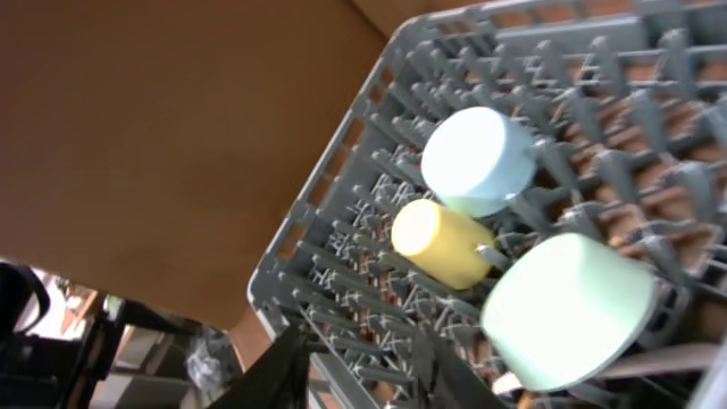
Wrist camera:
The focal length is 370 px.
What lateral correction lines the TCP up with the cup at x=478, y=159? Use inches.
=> Right 4.4 in
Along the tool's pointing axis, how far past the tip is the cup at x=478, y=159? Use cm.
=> 26.6 cm
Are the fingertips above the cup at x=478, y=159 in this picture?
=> No
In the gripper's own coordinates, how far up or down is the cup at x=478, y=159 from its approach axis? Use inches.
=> Down 1.4 in
